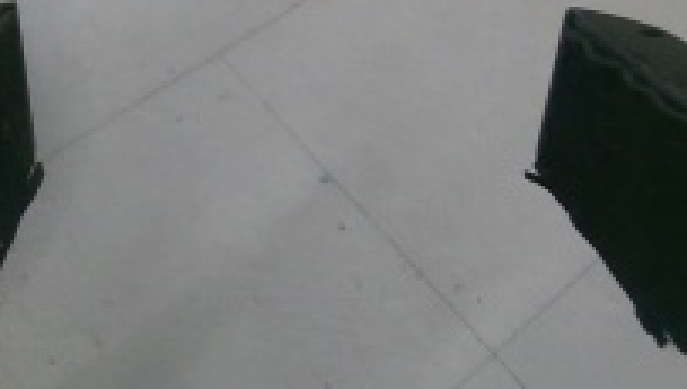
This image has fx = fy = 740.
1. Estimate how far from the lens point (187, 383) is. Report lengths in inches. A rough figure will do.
6 in
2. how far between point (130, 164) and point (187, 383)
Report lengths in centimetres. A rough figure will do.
5 cm
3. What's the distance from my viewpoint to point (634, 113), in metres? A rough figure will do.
0.09 m
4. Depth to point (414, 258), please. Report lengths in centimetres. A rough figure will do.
16 cm
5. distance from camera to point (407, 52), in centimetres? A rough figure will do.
19 cm
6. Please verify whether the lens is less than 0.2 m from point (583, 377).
Yes
